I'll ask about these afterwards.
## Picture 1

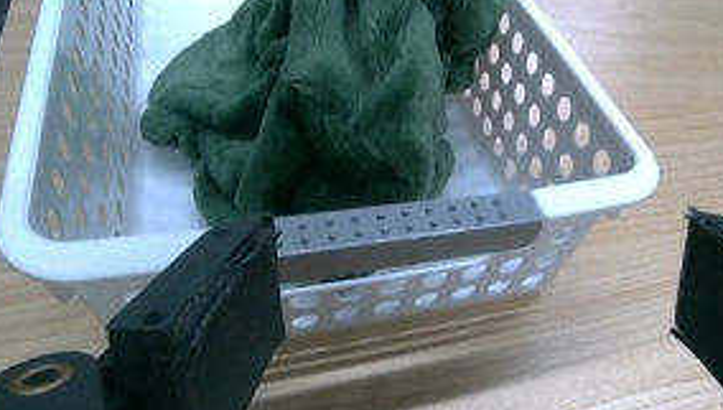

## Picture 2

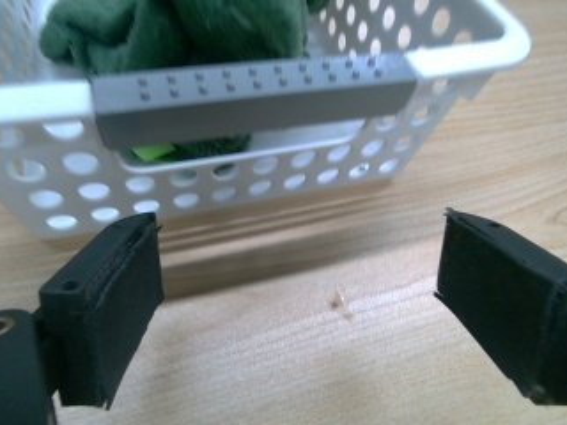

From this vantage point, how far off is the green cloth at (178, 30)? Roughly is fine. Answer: 123 millimetres
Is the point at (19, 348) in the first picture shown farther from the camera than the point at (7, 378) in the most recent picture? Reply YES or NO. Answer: YES
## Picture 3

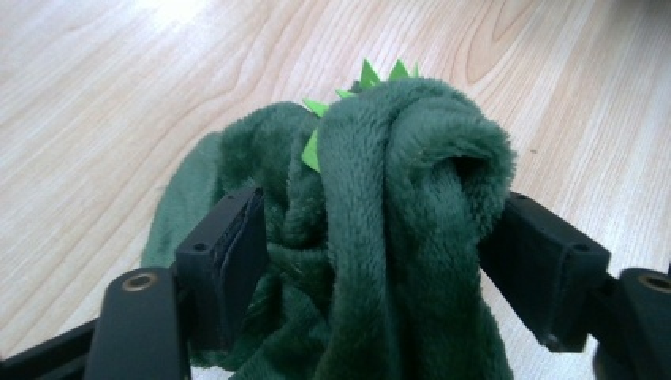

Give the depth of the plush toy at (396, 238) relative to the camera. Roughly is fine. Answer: 80 millimetres
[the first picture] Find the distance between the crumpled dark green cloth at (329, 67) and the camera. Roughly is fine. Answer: 166 millimetres
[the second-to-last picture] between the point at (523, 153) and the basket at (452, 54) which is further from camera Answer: the point at (523, 153)
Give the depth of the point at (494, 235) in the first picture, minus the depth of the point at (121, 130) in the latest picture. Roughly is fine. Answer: -43 millimetres
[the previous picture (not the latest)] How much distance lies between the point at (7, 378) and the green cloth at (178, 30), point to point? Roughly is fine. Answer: 110 millimetres
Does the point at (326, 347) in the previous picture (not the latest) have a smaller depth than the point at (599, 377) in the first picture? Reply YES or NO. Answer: YES
